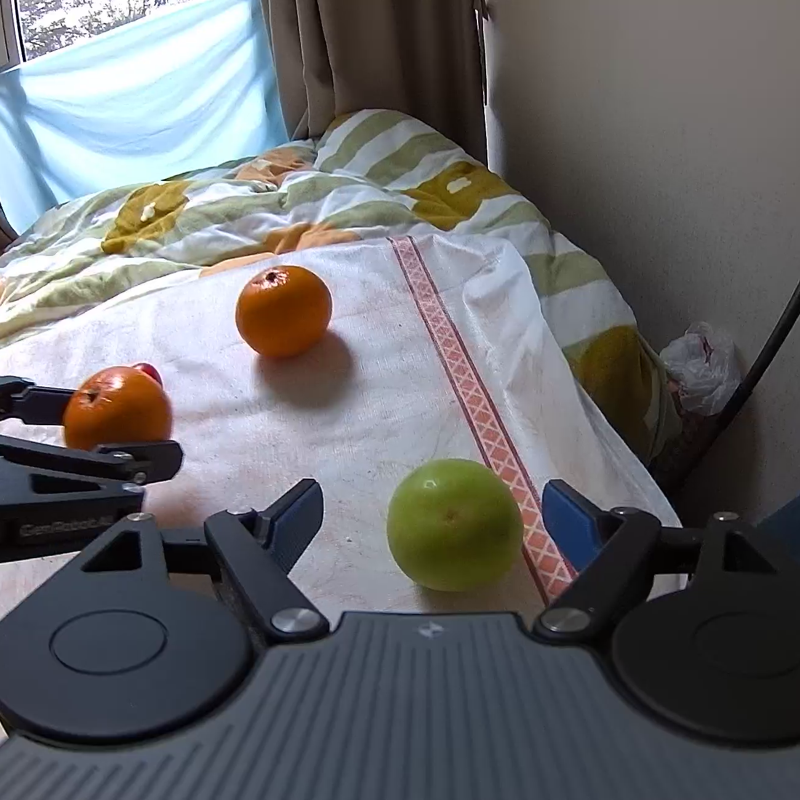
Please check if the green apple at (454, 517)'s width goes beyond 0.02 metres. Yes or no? yes
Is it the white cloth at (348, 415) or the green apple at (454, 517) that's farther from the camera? the white cloth
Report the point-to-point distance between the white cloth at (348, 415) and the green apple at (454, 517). approximately 0.112 metres
